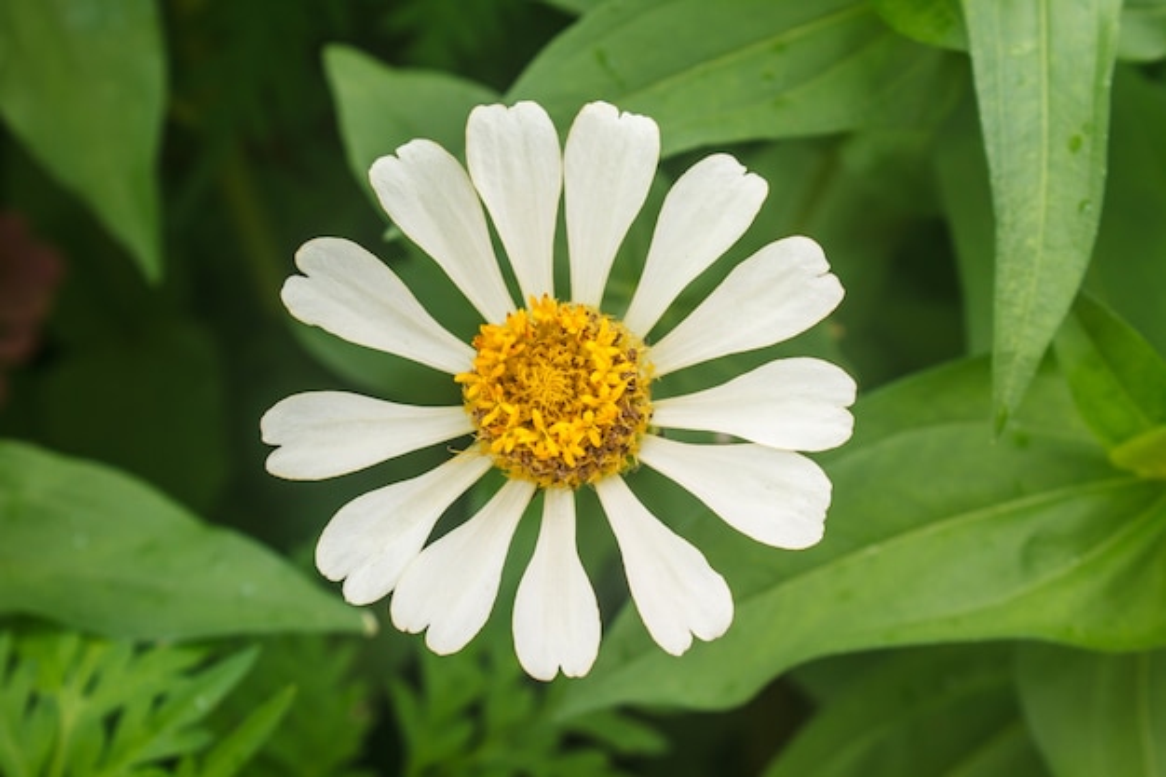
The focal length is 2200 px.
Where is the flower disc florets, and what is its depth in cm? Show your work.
Position in the image: (559, 394)
Endpoints: (483, 327), (634, 461)
Span in the image = √((634 − 483)² + (461 − 327)²) = 202 px
Physical span ≈ 1.7 cm
Distance = focal length × physical span ÷ span in the image = 2200 × 1.7 ÷ 202 = 18.5 cm
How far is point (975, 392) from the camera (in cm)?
20.3
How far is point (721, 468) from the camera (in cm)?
18.1
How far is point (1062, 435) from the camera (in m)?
0.20
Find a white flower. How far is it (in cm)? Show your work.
Position in the image: (563, 382)
Endpoints: (351, 600), (764, 187)
Span in the image = √((764 − 351)² + (600 − 187)²) = 584 px
Physical span ≈ 4.9 cm
Distance = focal length × physical span ÷ span in the image = 2200 × 4.9 ÷ 584 = 18.5 cm
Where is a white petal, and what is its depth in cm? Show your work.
Position in the image: (349, 433)
Endpoints: (263, 440), (470, 422)
Span in the image = √((470 − 263)² + (440 − 422)²) = 208 px
Physical span ≈ 1.7 cm
Distance = focal length × physical span ÷ span in the image = 2200 × 1.7 ÷ 208 = 18.0 cm
